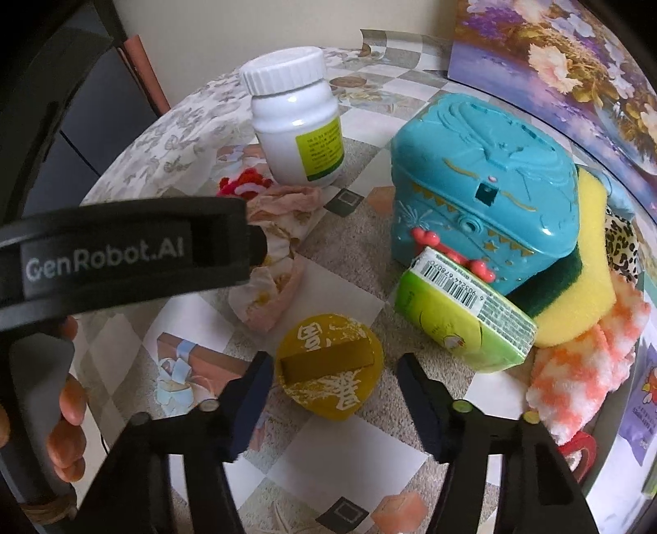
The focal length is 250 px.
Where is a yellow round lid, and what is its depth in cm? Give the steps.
Position in the image: (329, 366)
Edges: (282, 338), (374, 388)
Size in pixels = sqrt((374 - 282)^2 + (388 - 338)^2) = 105 px
Physical size: about 5.1 cm
Distance = focal length * physical size / size in pixels = 250 * 5.1 / 105 = 12.1 cm
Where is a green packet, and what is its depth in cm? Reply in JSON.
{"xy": [460, 325], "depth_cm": 9.3}
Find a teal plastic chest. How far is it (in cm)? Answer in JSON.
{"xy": [485, 185], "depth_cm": 6.4}
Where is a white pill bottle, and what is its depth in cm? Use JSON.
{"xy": [300, 123], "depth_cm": 12.2}
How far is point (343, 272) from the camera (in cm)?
15.1
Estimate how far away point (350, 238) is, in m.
0.160
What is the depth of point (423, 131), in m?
0.074
